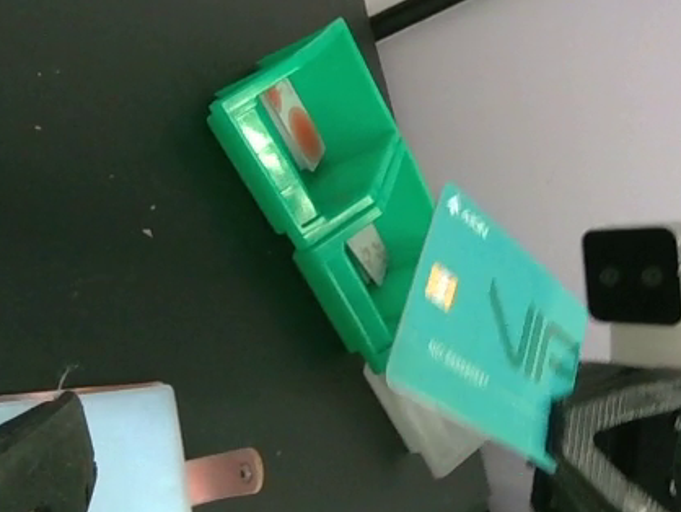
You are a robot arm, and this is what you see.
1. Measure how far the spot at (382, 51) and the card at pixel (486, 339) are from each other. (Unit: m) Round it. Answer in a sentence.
The direct distance between the spot at (382, 51) and the card at pixel (486, 339) works out to 0.88 meters.
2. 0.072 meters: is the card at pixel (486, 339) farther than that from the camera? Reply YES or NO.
YES
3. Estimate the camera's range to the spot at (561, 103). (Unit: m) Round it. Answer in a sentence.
The picture puts the spot at (561, 103) at a depth of 0.83 meters.
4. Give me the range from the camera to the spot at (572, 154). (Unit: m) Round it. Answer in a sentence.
The z-distance from the camera to the spot at (572, 154) is 0.82 meters.
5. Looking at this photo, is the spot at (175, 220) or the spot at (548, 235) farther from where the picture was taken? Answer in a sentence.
Given the spot at (175, 220) and the spot at (548, 235), the farther one from the lens is the spot at (548, 235).
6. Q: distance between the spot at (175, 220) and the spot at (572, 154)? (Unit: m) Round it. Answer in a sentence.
A string stretched from the spot at (175, 220) to the spot at (572, 154) would measure 0.60 meters.
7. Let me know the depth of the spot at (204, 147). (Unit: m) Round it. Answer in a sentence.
The spot at (204, 147) appears at a camera distance of 0.44 meters.
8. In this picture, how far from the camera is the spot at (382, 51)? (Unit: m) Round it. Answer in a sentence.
From the look of it, the spot at (382, 51) is 0.98 meters from the camera.
